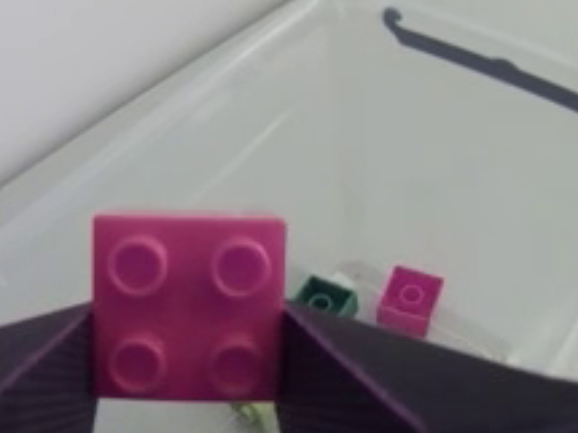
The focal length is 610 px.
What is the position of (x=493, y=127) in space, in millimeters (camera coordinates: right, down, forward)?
(100, -40, 281)

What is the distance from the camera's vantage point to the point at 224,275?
9.7 centimetres

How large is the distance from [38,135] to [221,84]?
299 mm

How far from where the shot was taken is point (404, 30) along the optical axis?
27.7 cm

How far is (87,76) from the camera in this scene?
1.610 ft

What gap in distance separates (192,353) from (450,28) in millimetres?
219

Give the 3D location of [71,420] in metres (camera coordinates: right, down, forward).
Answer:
(-0.030, 0.030, 0.081)

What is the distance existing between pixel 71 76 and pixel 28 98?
0.042 metres

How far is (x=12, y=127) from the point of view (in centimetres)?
45.7

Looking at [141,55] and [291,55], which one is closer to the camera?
[291,55]

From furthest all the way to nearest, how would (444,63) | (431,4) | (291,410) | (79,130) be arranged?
(431,4), (79,130), (444,63), (291,410)

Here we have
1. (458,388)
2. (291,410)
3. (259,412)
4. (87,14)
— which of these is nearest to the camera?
(458,388)

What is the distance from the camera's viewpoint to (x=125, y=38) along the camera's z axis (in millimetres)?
500

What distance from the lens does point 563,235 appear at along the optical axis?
0.298 metres

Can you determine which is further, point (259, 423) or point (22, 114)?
point (22, 114)

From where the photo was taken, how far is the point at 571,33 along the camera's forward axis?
54.4cm

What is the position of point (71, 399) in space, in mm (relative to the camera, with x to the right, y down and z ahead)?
(-30, 27, 81)

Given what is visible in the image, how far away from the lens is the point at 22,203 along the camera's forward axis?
452mm

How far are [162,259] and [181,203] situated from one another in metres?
0.160

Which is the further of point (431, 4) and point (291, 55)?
point (431, 4)

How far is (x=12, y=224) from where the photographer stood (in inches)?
7.93

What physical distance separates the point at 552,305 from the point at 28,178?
1.334ft

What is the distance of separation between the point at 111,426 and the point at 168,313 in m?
0.238
